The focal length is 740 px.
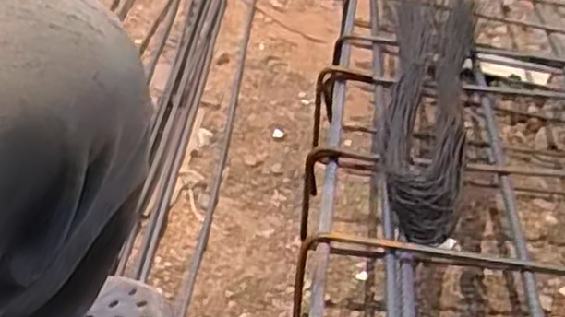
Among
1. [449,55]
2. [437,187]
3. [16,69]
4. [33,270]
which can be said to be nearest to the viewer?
[16,69]

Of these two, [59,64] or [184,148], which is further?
[184,148]

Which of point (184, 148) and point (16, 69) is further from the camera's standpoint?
point (184, 148)

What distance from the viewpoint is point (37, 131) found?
0.302m

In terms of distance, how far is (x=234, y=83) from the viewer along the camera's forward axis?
1.142 meters

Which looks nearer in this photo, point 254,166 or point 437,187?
point 437,187

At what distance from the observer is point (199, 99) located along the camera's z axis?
3.572 feet

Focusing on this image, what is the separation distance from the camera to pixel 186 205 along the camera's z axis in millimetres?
893

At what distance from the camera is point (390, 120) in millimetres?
654

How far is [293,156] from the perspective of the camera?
38.38 inches

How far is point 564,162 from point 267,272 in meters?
0.408

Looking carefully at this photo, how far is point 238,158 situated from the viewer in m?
0.974

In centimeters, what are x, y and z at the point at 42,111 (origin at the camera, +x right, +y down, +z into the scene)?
(-9.6, -1.9, 29.9)

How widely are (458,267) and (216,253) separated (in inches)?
10.55

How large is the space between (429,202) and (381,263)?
0.879 ft

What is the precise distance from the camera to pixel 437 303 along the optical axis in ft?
2.550

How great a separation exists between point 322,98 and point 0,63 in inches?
21.22

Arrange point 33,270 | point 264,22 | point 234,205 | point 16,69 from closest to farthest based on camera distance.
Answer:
point 16,69
point 33,270
point 234,205
point 264,22

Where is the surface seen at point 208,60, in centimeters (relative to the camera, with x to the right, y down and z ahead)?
(-11.9, -15.8, 118.8)

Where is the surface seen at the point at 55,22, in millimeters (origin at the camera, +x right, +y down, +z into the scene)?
(-93, -56, 305)

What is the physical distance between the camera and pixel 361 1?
1147 millimetres

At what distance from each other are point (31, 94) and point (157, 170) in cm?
63.4

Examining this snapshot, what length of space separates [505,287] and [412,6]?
38.2cm
